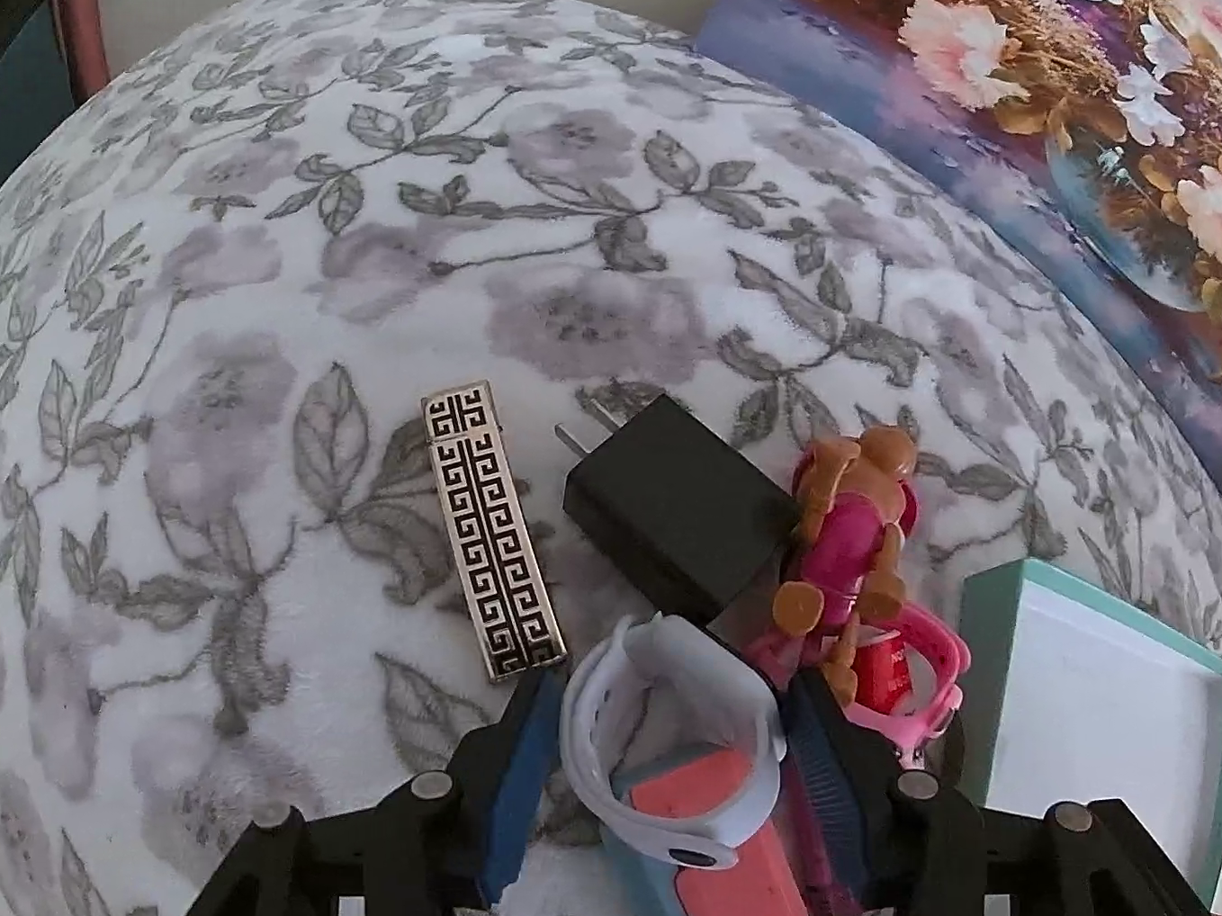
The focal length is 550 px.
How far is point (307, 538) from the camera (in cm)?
13.4
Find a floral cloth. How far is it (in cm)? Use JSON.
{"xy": [353, 199], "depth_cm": 16.8}
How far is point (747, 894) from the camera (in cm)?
12.1
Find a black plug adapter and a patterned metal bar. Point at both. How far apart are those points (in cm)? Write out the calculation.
Black plug adapter: at (687, 519), depth: about 13.7 cm
Patterned metal bar: at (507, 597), depth: about 13.3 cm
Offset across the image: about 4.9 cm
Depth offset = 13.7 - 13.3 = 0.4 cm
Total distance = sqrt(offset across the image^2 + depth offset^2) = sqrt(4.9^2 + 0.4^2) = 4.9 cm
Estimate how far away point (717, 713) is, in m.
0.12
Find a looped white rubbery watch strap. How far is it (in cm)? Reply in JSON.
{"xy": [662, 653], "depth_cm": 13.1}
